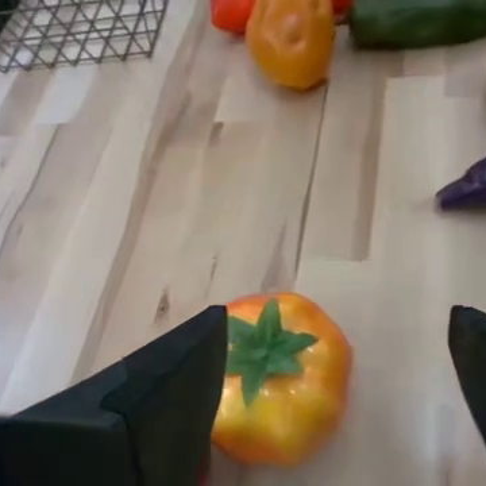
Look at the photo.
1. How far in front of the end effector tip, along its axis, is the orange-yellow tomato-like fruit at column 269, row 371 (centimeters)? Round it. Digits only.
6
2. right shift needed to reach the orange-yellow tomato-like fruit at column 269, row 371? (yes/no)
no
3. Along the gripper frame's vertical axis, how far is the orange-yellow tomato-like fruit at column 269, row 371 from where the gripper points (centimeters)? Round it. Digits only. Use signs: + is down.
6
